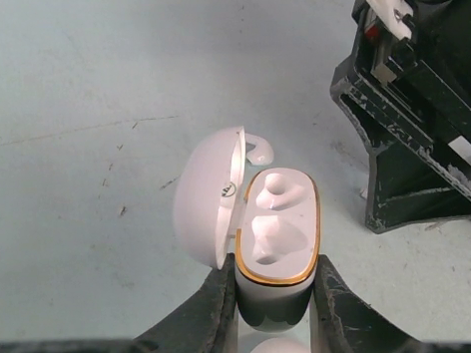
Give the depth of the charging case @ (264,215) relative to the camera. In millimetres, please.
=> 119 mm
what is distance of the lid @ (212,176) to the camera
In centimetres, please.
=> 11.1 cm
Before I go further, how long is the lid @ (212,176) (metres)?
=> 0.037 m
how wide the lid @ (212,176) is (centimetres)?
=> 1.6 cm
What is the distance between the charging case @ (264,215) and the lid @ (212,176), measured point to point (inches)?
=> 0.7 in
